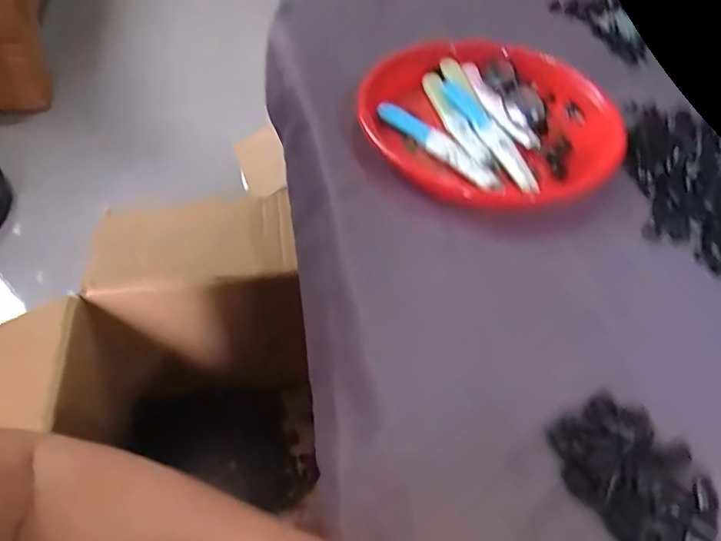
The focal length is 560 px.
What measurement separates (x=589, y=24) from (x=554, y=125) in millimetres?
258

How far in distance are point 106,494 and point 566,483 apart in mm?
262

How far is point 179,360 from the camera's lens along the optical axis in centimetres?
80.8

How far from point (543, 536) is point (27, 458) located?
0.289 meters

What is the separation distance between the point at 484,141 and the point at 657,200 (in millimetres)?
166

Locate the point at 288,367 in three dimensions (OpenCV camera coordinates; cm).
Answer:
(-10.9, 14.7, 85.4)

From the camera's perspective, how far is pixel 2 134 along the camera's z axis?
1430 millimetres

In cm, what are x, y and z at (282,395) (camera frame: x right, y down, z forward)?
(-12.0, 19.2, 86.4)

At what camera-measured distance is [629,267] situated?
18.34 inches

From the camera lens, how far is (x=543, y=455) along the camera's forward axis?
356 millimetres

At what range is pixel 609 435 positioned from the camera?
0.364 m

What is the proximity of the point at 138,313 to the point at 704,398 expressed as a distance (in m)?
0.631

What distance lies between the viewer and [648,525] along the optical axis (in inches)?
12.96

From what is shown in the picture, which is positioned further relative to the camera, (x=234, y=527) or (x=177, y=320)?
(x=177, y=320)

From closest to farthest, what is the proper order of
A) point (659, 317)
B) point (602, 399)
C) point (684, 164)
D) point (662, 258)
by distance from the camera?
point (602, 399) → point (659, 317) → point (662, 258) → point (684, 164)

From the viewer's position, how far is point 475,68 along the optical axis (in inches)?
25.16

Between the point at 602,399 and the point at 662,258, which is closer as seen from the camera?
the point at 602,399

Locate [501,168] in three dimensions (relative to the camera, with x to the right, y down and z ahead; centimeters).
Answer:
(13.2, -9.5, 52.6)

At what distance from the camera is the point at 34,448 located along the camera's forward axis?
0.305 meters

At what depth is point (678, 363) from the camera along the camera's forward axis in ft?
1.335

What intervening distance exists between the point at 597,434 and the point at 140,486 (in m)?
0.278

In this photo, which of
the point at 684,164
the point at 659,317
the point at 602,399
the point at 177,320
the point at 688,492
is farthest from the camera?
the point at 177,320

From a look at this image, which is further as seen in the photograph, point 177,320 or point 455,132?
point 177,320
